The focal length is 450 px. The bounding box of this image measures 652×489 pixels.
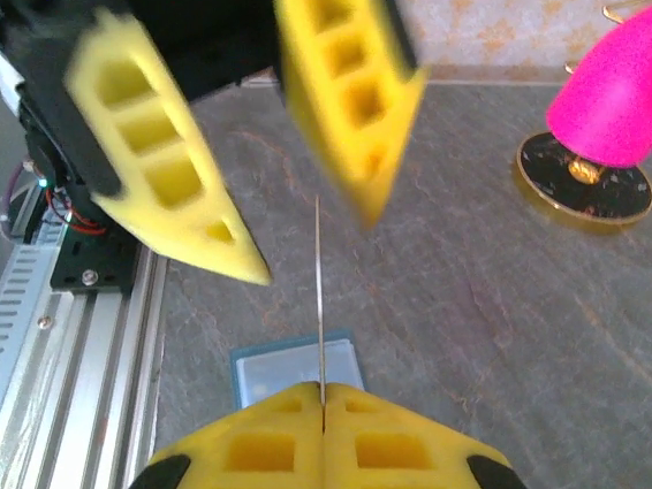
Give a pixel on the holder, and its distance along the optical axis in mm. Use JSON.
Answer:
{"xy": [296, 371], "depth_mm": 362}

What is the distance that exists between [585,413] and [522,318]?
3.60 inches

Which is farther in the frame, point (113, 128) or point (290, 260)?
point (290, 260)

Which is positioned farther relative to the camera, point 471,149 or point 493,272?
point 471,149

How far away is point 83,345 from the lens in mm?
371

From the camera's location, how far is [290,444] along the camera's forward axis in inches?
2.83

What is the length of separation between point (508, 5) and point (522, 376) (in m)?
0.542

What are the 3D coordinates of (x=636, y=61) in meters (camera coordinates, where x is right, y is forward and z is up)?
(0.208, 0.296, 0.123)

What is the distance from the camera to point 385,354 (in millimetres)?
385

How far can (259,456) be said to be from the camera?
0.243 ft

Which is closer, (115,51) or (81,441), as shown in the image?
(115,51)

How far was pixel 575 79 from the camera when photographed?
0.336 meters

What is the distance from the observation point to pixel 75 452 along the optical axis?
32.2 cm

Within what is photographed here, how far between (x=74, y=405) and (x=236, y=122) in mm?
361

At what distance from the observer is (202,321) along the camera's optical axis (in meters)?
0.392

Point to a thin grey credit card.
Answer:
(320, 293)

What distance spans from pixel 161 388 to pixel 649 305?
45.5 cm

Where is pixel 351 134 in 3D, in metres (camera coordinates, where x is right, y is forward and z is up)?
(0.006, 0.109, 0.027)

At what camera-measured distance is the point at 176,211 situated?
3.94 inches
